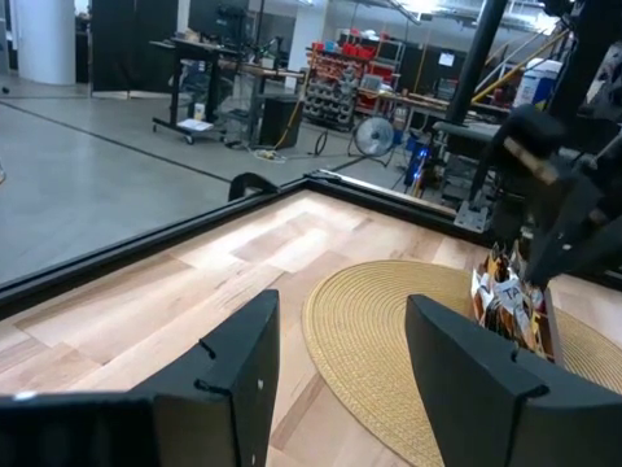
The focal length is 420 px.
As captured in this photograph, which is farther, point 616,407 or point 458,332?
point 458,332

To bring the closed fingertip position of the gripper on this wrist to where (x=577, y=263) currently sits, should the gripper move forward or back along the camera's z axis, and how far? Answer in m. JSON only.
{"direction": "forward", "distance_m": 0.178}

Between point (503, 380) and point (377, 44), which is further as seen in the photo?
point (377, 44)

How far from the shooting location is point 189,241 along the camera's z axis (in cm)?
46.1

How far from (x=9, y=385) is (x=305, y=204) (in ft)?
1.378

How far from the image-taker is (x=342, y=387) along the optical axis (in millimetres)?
300

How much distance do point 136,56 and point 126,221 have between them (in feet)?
8.006

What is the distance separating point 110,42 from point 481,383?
14.527ft

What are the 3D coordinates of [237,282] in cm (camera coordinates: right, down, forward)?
(-7.0, 4.6, 39.9)

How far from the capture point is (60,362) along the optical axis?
0.283 m

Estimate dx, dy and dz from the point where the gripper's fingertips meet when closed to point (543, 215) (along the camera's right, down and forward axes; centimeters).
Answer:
(15.3, -3.2, 18.4)

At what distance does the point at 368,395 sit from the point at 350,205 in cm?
38.6

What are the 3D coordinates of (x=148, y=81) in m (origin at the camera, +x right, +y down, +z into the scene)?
(-1.522, -1.425, 3.919)

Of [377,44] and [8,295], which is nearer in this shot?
[8,295]

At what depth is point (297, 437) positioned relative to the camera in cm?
25.8

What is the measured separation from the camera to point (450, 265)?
51.4 centimetres

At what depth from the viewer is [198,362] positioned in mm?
67

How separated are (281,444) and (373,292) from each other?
19.9cm

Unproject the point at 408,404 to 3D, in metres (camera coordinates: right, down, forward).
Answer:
(0.069, 0.121, 0.295)

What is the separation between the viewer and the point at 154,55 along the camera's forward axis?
383.6 cm

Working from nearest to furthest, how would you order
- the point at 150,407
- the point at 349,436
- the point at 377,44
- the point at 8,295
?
the point at 150,407 < the point at 349,436 < the point at 8,295 < the point at 377,44

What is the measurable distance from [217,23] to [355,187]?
11.347 feet

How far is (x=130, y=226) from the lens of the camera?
201.2cm

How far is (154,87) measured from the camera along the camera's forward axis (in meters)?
3.953

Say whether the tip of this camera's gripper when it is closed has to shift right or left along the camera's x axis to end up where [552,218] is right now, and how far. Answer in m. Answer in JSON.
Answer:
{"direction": "right", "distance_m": 0.155}

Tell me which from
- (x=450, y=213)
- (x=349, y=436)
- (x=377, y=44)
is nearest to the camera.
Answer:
(x=349, y=436)

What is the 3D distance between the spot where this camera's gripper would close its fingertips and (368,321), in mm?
275
